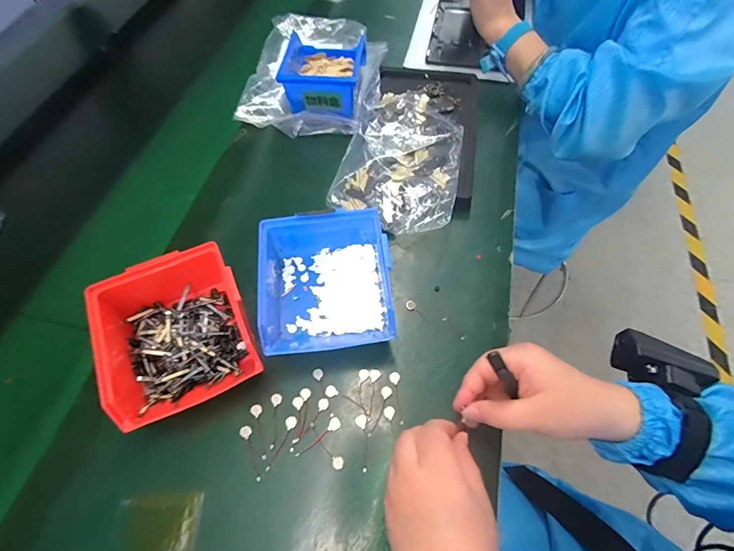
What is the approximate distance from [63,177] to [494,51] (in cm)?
88.3

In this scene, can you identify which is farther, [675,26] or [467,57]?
[467,57]

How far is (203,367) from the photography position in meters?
0.352

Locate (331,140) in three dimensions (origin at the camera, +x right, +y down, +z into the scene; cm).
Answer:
(-5.0, -18.6, 52.2)

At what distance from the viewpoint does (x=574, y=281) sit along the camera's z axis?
118.7 centimetres

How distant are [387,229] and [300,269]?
4.30 inches

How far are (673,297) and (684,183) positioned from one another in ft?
2.042

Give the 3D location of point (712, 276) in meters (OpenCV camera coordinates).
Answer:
(1.039, 0.004, 1.135)

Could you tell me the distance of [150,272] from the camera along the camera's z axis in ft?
1.173

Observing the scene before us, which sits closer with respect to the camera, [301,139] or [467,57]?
[301,139]

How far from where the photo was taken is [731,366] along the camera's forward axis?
1.020m

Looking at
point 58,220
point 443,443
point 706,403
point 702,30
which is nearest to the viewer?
point 443,443

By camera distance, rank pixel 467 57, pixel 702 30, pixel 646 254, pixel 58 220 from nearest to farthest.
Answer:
1. pixel 702 30
2. pixel 467 57
3. pixel 58 220
4. pixel 646 254

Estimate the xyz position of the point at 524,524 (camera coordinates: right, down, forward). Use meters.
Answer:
(0.185, 0.293, 0.444)

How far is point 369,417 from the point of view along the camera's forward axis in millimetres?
342

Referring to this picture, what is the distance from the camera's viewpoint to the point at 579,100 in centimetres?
46.7

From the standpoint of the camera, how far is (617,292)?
1.162m

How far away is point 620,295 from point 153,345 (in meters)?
1.259

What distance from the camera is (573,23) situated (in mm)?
529

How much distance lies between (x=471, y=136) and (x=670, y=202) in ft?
3.801

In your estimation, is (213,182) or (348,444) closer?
(348,444)

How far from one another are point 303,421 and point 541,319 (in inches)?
37.70

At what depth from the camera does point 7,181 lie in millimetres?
714
